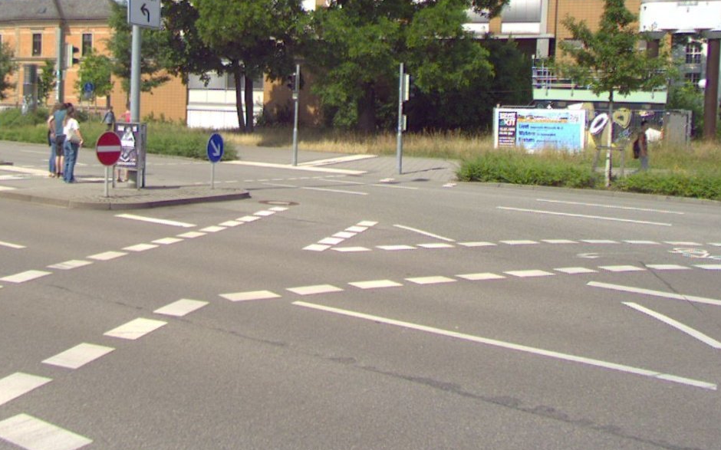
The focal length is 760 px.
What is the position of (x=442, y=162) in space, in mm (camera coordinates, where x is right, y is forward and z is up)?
(2883, 28393, 2208)

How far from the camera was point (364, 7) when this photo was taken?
112 ft

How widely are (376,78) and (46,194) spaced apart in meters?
28.4

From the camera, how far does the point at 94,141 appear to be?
40.0 feet

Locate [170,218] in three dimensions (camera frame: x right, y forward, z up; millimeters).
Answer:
(-2794, 11026, 63)

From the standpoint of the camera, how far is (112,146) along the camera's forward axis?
12509mm

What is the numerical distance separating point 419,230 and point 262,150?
21.3 m

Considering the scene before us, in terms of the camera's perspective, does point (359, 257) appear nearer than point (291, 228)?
Yes

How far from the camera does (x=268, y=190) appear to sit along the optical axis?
16.4 m

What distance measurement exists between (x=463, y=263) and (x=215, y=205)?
537 cm

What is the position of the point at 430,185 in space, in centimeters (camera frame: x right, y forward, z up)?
(178, 2074, 102)

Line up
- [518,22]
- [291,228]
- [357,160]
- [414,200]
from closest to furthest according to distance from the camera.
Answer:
[291,228], [414,200], [357,160], [518,22]

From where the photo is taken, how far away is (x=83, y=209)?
11.5 m

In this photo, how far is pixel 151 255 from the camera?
25.8ft

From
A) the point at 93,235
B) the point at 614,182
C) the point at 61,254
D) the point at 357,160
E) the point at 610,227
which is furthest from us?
the point at 357,160

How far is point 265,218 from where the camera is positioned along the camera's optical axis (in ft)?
38.6

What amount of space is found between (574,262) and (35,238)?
20.5 ft

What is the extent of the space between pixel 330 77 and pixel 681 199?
56.6ft

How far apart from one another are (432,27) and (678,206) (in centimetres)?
1720

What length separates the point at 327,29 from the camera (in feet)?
105

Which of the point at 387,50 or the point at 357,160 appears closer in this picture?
the point at 357,160

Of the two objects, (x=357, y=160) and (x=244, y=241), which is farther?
(x=357, y=160)

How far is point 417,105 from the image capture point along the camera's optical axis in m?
41.4
